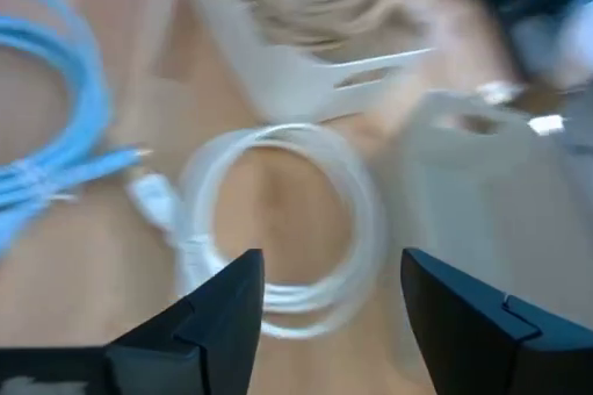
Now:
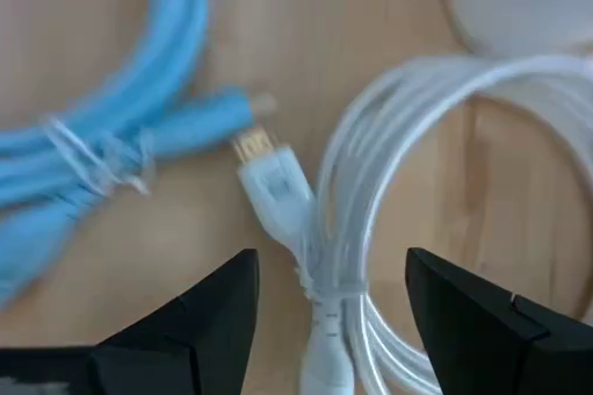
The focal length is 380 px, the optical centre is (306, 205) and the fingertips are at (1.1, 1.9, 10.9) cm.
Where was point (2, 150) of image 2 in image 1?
out of view
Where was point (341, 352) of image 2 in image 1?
[198, 274]
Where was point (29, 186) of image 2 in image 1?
out of view
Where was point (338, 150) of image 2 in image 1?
[188, 171]
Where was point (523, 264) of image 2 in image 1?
[307, 234]
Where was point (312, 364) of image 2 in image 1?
[179, 285]
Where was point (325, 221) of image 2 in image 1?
[183, 208]
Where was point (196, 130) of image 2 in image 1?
[106, 166]
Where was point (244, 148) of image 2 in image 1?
[132, 174]
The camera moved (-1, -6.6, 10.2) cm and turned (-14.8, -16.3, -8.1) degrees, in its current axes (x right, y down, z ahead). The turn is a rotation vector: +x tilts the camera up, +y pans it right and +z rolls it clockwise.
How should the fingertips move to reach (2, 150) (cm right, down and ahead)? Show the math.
Match in image 1: out of view, so can't triangulate
Estimated depth ≈ 10.4 cm
Right of the camera = (x − centre x) × depth / focal length = (2 − 306) × 10.4 / 380 = -8.3 cm
Down from the camera = (y − centre y) × depth / focal length = (150 − 205) × 10.4 / 380 = -1.5 cm
Offset = (right, down, depth) − fingertips = (-8.3, -1.5, 10.4) − (1.1, 1.9, 10.9) = (-9.4, -3.4, -0.5) cm
Is that point where the fingertips would close? no
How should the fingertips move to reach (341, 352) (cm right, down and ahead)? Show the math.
Match in image 1: (198, 274)
Lens distortion: small
Without the rotation = (198, 274) rotated by (14.8, 16.3, 8.1) degrees = (308, 166)
Parallax in y = 166 − 352 = -186 px
Pixels from centre = 166 − 205 = -39 px
Depth = (focal length × move down − pixels from centre × move ahead) / parallax = (380 × (-6.6) − (-39) × 10.2) / (-186) = (-2508 − (-397.8)) / (-186) = -2110.2 / (-186) = 11.3 cm
Right of the camera = (x − centre x) × depth / focal length = (341 − 306) × 11.3 / 380 = 1.0 cm
Down from the camera = (y − centre y) × depth / focal length = (352 − 205) × 11.3 / 380 = 4.4 cm
Offset = (right, down, depth) − fingertips = (1.0, 4.4, 11.3) − (1.1, 1.9, 10.9) = (-0.1, 2.5, 0.4) cm
Is that point where the fingertips would close? no
